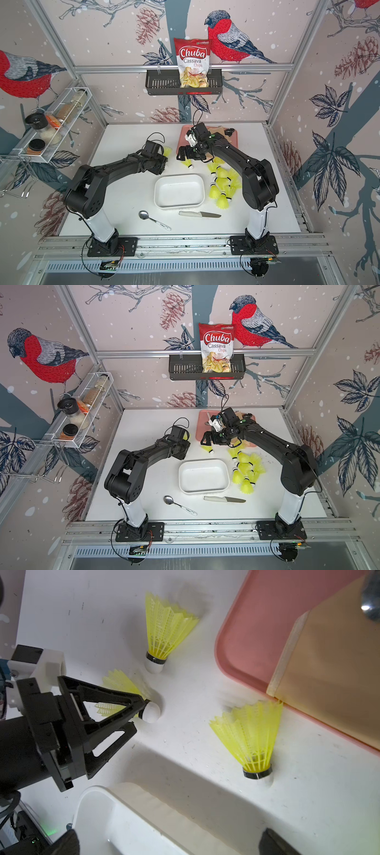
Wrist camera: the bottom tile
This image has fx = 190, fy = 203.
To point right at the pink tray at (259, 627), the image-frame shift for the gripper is up.
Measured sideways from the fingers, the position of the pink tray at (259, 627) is 9 cm right.
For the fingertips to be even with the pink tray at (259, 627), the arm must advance 15 cm.
